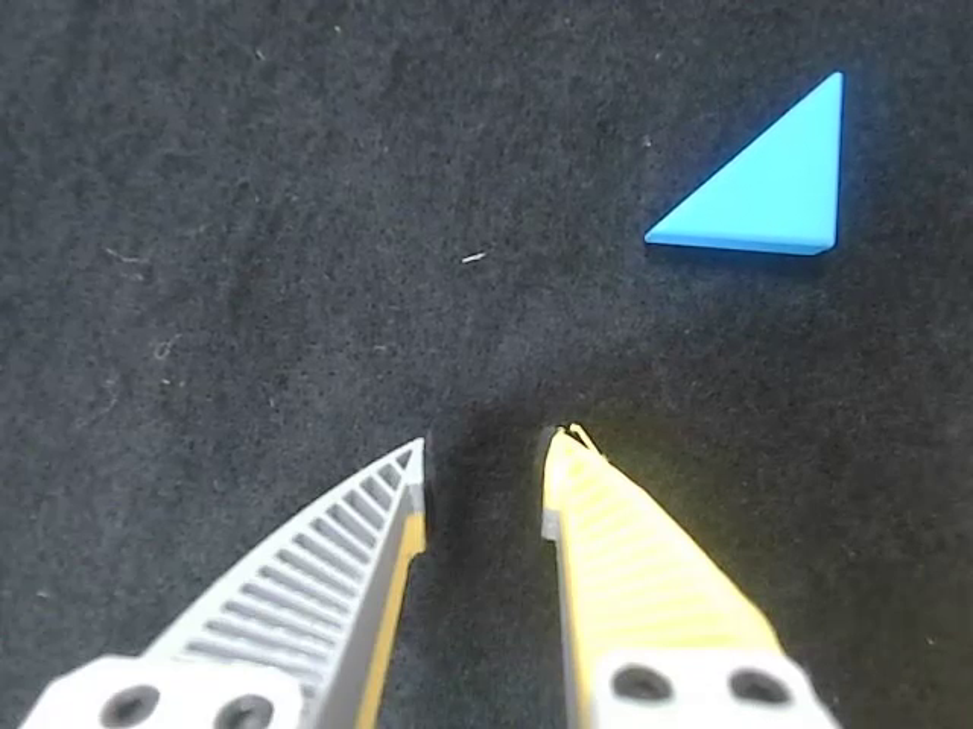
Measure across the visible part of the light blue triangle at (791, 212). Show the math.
Physical span ≈ 2.4 cm
Opposite edges: (739, 152), (825, 251)
Apparent span = √((825 − 739)² + (251 − 152)²) = 131 px
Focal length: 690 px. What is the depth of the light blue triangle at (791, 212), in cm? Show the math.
Depth = focal length × physical span ÷ apparent span = 690 × 2.4 ÷ 131 = 12.6 cm
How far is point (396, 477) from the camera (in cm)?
11.5
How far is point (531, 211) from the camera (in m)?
0.13
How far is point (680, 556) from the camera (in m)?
0.09
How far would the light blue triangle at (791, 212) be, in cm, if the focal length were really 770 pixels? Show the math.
Depth = focal length × physical span ÷ apparent span = 770 × 2.4 ÷ 131 = 14.1 cm
